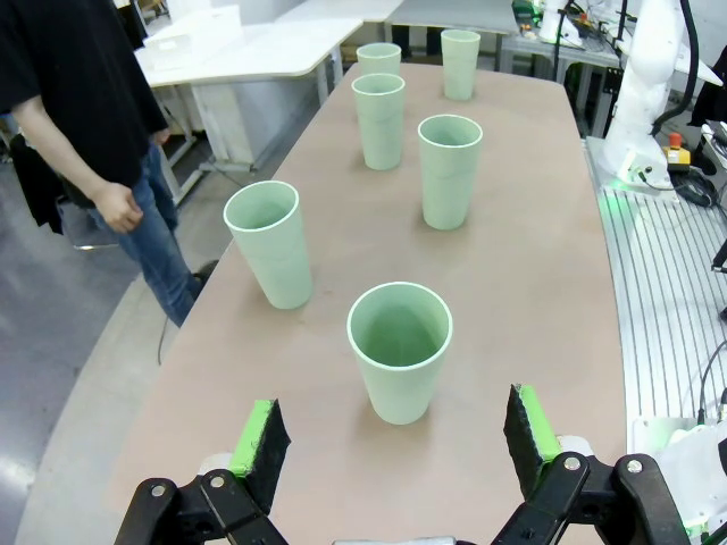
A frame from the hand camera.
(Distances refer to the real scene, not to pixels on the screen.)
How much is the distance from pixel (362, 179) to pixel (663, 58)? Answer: approx 70.4 cm
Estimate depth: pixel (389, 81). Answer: Maybe 66.2 cm.
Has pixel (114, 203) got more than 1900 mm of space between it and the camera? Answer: No.
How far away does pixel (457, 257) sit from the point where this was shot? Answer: I'd say 59.9 cm.
